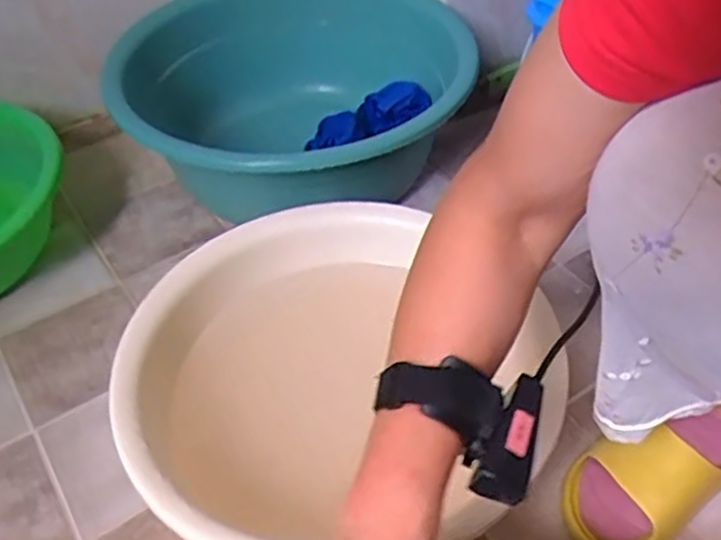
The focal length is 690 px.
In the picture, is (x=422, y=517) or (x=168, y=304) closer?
(x=422, y=517)

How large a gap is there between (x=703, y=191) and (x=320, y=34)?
2.909ft

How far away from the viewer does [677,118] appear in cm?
27.3

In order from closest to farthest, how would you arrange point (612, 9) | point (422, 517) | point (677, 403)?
point (612, 9), point (422, 517), point (677, 403)

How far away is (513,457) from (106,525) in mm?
435

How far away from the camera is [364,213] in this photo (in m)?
0.741

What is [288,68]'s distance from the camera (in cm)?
105.1

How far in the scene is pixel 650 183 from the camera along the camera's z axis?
277mm

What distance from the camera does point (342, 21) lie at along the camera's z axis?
1085mm

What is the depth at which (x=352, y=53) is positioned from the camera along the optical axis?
1111 millimetres

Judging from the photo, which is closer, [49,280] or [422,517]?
[422,517]

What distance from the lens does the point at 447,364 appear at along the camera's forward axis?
36.5 centimetres

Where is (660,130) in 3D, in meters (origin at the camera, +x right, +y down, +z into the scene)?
(0.122, -0.057, 0.279)

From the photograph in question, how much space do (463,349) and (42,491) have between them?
48.4 centimetres

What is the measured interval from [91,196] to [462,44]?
543mm

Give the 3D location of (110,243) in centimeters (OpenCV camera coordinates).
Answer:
(-31.9, -3.3, 88.5)

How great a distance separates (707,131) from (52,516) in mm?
632

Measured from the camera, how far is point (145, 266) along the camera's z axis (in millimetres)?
868

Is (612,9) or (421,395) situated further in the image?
(421,395)

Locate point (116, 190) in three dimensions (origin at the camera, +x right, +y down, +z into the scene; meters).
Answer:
(-0.347, -0.113, 0.991)

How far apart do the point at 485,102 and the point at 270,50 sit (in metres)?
0.329

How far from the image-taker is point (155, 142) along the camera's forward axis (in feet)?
2.468

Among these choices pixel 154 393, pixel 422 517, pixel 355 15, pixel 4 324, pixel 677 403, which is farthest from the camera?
pixel 355 15
